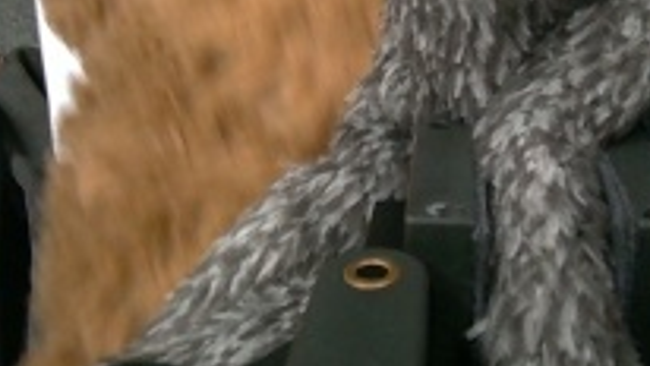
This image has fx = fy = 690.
Of pixel (29, 225) and pixel (534, 14), the one in front from the camera's view is pixel (534, 14).
The Euclidean distance from pixel (620, 168) to pixel (29, 225) measures 32 cm.
Pixel (500, 194) has a depth from the camera of 8 cm.
The segment joining pixel (534, 14) and pixel (500, 194) has a length of 3 cm.
The depth of pixel (17, 345) is 33 cm.
The Euclidean distance from pixel (509, 231) to pixel (197, 307) measures 4 cm.
The image puts pixel (620, 168) at a depth of 8 cm.
The camera's distance to pixel (197, 307) comes out to 9 cm.
